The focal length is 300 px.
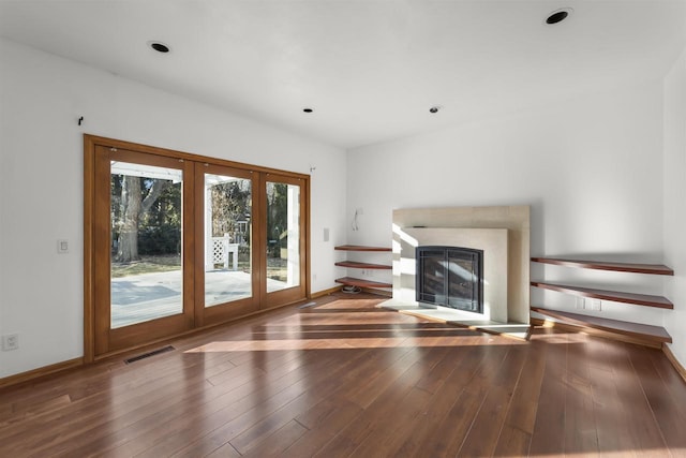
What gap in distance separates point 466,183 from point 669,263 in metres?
2.23

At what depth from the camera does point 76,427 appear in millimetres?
1889

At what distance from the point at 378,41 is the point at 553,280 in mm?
3378

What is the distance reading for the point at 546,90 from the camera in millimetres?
3240

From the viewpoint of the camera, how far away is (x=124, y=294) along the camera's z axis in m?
3.04

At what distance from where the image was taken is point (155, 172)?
3252 millimetres

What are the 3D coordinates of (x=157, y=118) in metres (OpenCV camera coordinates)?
(-2.01, -1.19, 3.20)

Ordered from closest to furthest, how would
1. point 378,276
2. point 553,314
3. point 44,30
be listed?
point 44,30
point 553,314
point 378,276

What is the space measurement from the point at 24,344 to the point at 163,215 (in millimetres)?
1546

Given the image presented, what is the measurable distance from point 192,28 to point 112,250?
2183mm

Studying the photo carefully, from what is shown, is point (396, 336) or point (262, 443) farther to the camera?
point (396, 336)

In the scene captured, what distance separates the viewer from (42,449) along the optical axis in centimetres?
170

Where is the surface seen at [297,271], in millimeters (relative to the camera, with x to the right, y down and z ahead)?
(-757, 712, 4926)

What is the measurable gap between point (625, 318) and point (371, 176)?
3.89 m

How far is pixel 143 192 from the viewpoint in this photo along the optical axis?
3.16m

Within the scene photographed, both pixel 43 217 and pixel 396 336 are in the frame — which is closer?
pixel 43 217

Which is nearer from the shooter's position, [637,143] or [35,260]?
[35,260]

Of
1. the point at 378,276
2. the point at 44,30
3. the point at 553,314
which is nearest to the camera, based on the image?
the point at 44,30

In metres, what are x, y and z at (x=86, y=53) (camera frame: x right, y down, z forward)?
(-2.19, -1.50, 2.53)

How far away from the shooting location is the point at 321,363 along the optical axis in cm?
274

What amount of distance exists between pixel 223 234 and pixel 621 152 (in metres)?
4.73

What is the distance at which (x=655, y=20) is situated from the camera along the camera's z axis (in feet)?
6.95

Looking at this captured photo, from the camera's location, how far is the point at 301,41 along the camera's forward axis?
2340mm
